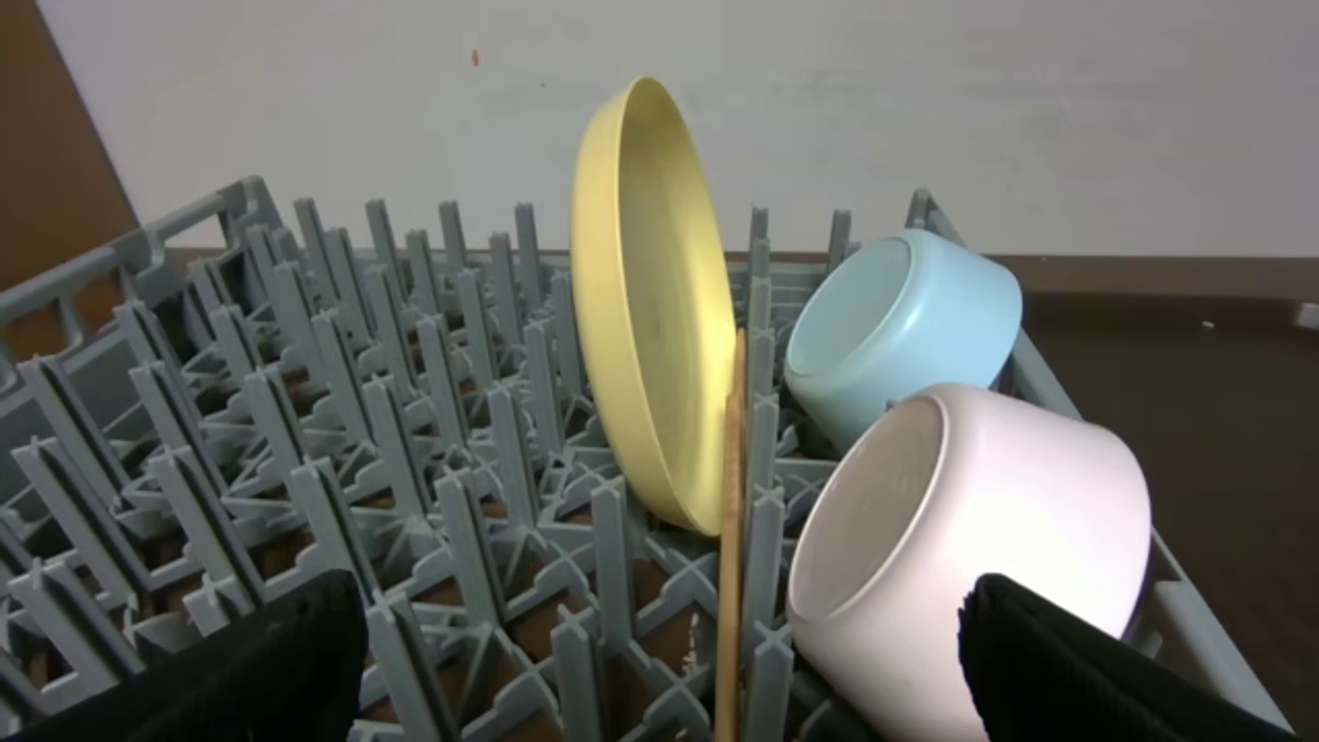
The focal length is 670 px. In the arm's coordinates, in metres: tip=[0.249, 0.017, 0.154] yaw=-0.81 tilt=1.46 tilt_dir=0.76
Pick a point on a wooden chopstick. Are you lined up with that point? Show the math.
Wooden chopstick: pixel (726, 557)
Spot straight below the gripper: below the picture
Gap right in the picture ≈ 0.023 m
Gap up in the picture ≈ 0.109 m
Picture right, in the arm's axes = (cos(yaw), sin(yaw)) = (cos(-0.81), sin(-0.81)) = (0.689, -0.724)
Picture up, in the arm's axes = (-sin(yaw), cos(yaw)) = (0.724, 0.689)
Move = gap right · picture right + gap up · picture up = 0.023 · (0.689, -0.724) + 0.109 · (0.724, 0.689) = (0.095, 0.058) m
New position = tip + move = (0.249, 0.017) + (0.095, 0.058) = (0.344, 0.075) m
Distance to move = √(0.095² + 0.058²) = 0.111 m
Lined up (within 0.02 m)? 0.111 ≥ 0.02, so no
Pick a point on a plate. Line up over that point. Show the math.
Plate: pixel (650, 310)
Spot straight below the gripper: below the picture
Gap right in the picture ≈ -0.007 m
Gap up in the picture ≈ 0.211 m
Picture right, in the arm's axes = (cos(yaw), sin(yaw)) = (cos(-0.81), sin(-0.81)) = (0.689, -0.724)
Picture up, in the arm's axes = (-sin(yaw), cos(yaw)) = (0.724, 0.689)
Move = gap right · picture right + gap up · picture up = -0.007 · (0.689, -0.724) + 0.211 · (0.724, 0.689) = (0.148, 0.150) m
New position = tip + move = (0.249, 0.017) + (0.148, 0.150) = (0.397, 0.167) m
Distance to move = √(0.148² + 0.150²) = 0.211 m
Lined up before moving (within 0.02 m)? 0.211 ≥ 0.02, so no
